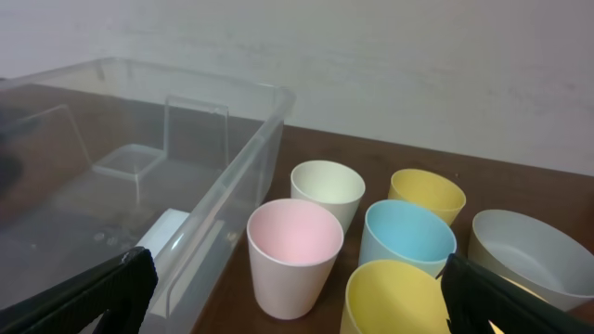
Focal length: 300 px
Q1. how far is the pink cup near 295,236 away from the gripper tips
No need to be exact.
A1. Close to 8 in.

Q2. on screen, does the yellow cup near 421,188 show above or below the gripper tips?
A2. The yellow cup near 421,188 appears above the gripper tips in the camera image.

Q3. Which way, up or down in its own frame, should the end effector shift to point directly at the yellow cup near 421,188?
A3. Move down.

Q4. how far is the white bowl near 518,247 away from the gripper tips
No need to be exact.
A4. Close to 15 in.

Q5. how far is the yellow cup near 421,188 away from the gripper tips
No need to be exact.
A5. Close to 12 in.

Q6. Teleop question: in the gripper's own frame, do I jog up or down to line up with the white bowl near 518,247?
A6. Move down.

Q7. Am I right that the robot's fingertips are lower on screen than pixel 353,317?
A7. No.

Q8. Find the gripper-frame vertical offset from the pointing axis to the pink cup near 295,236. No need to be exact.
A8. Go 4 in down.

